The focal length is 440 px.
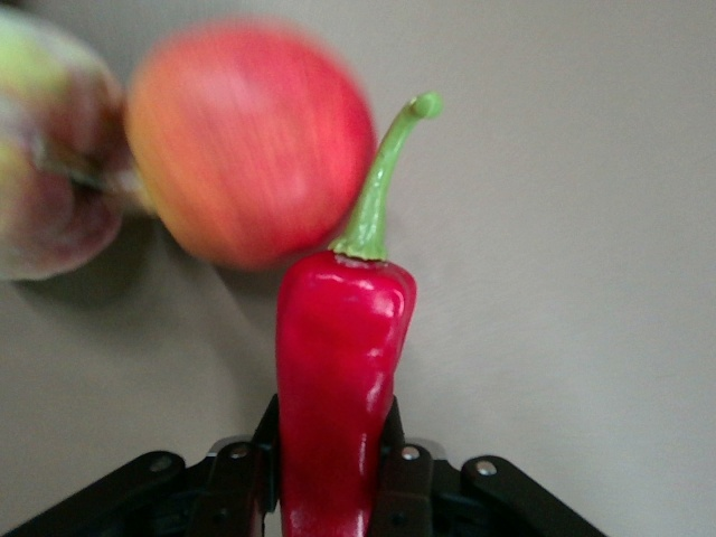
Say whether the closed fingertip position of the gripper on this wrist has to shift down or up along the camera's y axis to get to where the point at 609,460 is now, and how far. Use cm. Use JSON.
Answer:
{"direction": "down", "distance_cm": 3.9}

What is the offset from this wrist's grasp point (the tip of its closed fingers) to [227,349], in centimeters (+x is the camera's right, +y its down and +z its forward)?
(-5.0, -2.8, 3.1)

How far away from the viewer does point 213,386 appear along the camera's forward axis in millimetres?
197

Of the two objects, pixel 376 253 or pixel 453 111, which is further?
pixel 453 111

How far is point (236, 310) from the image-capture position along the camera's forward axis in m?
0.192

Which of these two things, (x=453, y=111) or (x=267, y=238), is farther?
(x=453, y=111)

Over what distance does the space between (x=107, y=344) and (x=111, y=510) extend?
0.364 ft

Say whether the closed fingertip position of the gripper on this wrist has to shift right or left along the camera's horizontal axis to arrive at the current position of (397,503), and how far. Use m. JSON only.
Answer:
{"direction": "right", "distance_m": 0.018}

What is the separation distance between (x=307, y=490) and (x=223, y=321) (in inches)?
3.70

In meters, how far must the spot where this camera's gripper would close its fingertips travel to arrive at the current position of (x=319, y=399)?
0.059

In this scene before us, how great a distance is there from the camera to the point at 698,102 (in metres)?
0.202

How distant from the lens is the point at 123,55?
0.552ft

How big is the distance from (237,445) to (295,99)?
0.311ft

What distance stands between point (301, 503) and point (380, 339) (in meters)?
0.055

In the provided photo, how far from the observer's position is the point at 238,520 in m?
0.085

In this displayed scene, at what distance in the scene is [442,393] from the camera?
213 mm

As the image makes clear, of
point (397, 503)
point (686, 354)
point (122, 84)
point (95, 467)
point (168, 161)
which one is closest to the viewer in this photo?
point (397, 503)

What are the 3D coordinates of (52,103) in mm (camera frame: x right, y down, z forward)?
(-82, -45, 114)

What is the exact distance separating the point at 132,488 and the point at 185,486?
0.013m

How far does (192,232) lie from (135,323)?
0.091m

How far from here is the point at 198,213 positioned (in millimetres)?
114

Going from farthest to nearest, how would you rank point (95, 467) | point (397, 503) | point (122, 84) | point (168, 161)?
point (95, 467) → point (122, 84) → point (168, 161) → point (397, 503)

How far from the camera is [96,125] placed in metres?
0.126

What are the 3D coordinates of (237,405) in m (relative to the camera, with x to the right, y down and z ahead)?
(-0.057, 0.061, 0.201)

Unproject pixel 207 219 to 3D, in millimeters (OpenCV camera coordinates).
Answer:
(-41, -14, 114)

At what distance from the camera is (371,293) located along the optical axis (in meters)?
0.106

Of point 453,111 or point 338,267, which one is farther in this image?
point 453,111
